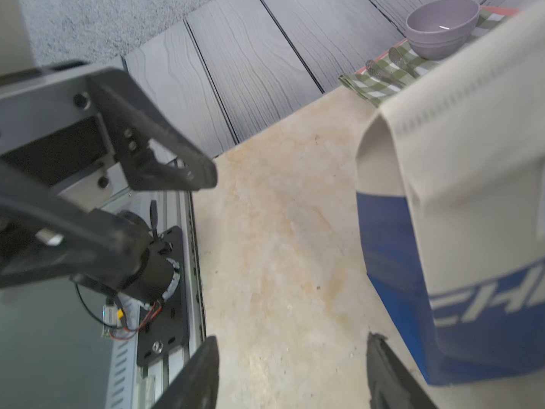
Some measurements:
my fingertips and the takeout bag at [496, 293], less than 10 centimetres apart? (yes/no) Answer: yes
